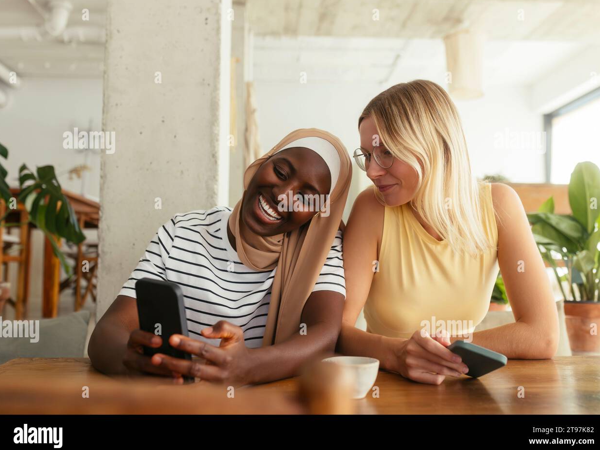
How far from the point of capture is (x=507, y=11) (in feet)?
16.1

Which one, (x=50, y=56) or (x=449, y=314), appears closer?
(x=449, y=314)

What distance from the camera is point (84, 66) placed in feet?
24.7

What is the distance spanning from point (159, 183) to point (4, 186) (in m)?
0.73

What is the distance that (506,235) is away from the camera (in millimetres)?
1392

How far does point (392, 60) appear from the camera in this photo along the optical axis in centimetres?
759

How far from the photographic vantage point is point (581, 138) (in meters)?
7.63

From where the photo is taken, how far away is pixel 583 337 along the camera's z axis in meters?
2.19

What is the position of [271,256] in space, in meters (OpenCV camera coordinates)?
(-0.07, 0.08, 1.29)

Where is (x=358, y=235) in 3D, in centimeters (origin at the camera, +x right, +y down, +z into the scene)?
(16, 3, 141)

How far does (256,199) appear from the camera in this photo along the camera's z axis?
127 centimetres

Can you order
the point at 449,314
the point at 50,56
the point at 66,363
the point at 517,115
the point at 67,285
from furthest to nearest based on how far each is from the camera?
the point at 517,115 > the point at 50,56 > the point at 67,285 > the point at 449,314 > the point at 66,363

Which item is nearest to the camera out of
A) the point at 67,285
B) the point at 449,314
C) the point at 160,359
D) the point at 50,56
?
the point at 160,359

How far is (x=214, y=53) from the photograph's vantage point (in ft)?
5.80

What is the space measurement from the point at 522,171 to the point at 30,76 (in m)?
7.93

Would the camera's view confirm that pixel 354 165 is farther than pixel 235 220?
Yes

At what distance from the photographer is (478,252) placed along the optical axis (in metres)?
1.40

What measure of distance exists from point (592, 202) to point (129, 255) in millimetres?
1904

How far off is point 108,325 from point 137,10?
1.16 m

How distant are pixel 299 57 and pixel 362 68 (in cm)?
106

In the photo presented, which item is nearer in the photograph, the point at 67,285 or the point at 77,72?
the point at 67,285

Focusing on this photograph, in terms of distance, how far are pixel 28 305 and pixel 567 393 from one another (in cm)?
688

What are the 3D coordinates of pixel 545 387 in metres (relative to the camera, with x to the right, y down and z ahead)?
(0.44, 0.29, 0.92)
